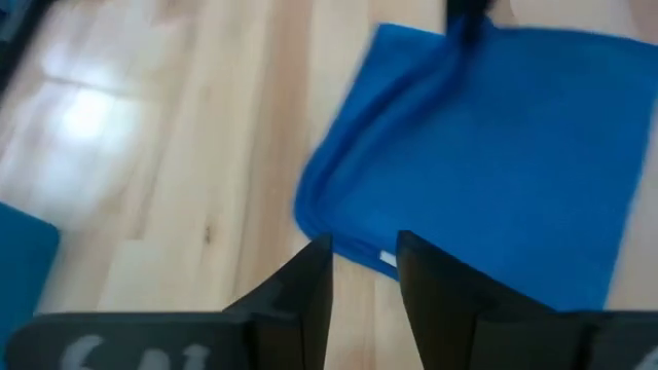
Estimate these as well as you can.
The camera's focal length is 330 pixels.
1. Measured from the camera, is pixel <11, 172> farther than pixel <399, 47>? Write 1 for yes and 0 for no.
1
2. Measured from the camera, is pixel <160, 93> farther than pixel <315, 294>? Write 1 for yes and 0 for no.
1
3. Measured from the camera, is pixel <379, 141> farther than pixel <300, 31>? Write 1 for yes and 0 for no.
0
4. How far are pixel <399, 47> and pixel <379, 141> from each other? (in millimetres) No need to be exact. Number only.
69
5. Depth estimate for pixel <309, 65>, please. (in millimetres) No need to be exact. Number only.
228
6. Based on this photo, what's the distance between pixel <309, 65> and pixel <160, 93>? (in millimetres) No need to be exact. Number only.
130
